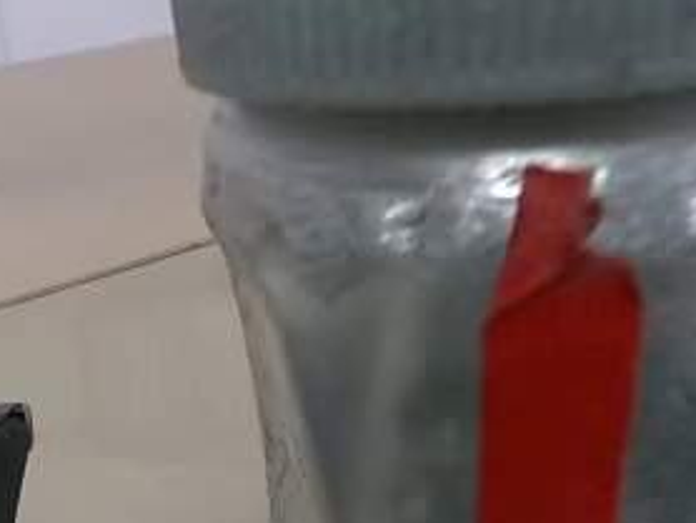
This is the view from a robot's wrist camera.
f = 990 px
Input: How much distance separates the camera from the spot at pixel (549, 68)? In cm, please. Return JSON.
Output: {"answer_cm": 6.1}
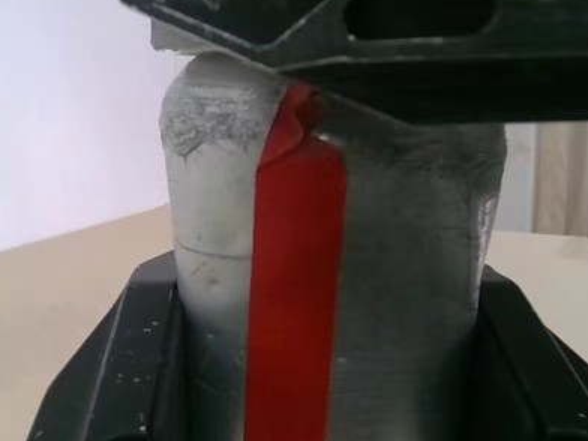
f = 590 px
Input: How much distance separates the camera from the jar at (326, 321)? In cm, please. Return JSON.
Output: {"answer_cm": 6.6}
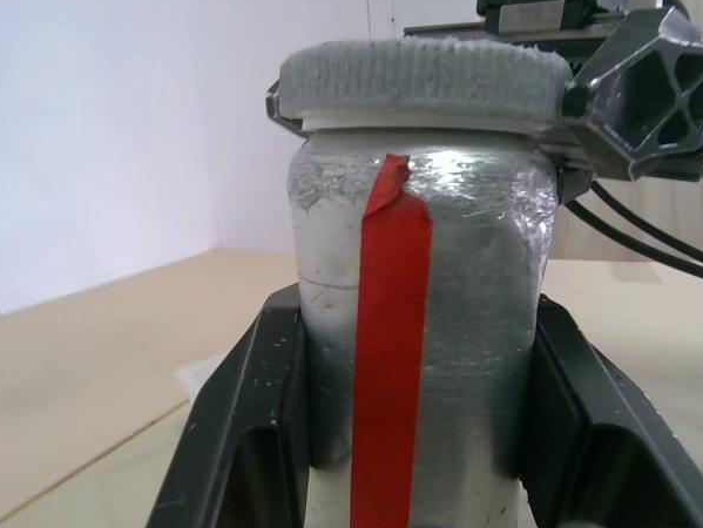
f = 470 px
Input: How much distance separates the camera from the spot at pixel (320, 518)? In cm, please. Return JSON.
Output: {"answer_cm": 7.8}
